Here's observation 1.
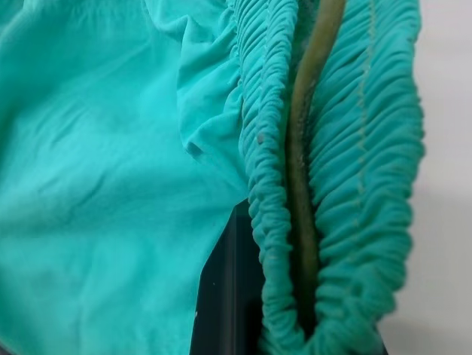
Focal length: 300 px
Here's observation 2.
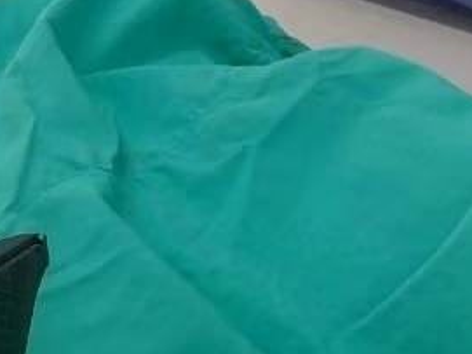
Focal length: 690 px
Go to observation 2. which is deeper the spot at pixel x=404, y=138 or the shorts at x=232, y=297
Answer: Between the spot at pixel x=404, y=138 and the shorts at x=232, y=297, the object deeper in the scene is the spot at pixel x=404, y=138.
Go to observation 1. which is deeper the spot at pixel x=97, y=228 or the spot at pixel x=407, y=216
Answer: When the spot at pixel x=97, y=228 and the spot at pixel x=407, y=216 are compared by camera distance, the farther is the spot at pixel x=97, y=228.
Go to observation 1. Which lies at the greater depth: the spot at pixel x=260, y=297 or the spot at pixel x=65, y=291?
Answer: Comparing the spot at pixel x=65, y=291 and the spot at pixel x=260, y=297, the more distant object is the spot at pixel x=65, y=291.
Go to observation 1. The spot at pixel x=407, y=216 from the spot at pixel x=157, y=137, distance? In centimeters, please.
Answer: The direct distance between the spot at pixel x=407, y=216 and the spot at pixel x=157, y=137 works out to 8.3 cm.
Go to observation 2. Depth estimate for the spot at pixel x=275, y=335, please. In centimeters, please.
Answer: The spot at pixel x=275, y=335 has a depth from the camera of 18.8 cm.
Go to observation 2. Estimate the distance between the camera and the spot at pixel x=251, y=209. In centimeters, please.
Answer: The spot at pixel x=251, y=209 has a depth from the camera of 23.1 cm.
